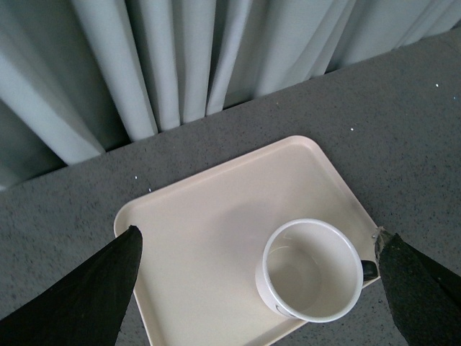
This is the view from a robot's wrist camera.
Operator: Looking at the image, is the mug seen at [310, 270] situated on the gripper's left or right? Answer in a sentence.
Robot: Measured against the claw, the mug seen at [310, 270] lies right.
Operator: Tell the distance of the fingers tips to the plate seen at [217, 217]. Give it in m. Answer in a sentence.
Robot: From the fingertips, the distance to the plate seen at [217, 217] comes to 0.277 meters.
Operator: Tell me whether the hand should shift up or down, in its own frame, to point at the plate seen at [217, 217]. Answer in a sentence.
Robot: In the gripper's own frame, the vertical direction toward the plate seen at [217, 217] is down.
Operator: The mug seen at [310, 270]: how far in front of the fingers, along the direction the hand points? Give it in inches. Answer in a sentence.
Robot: The along-axis distance from the fingertips to the mug seen at [310, 270] works out to 6.5 inches.
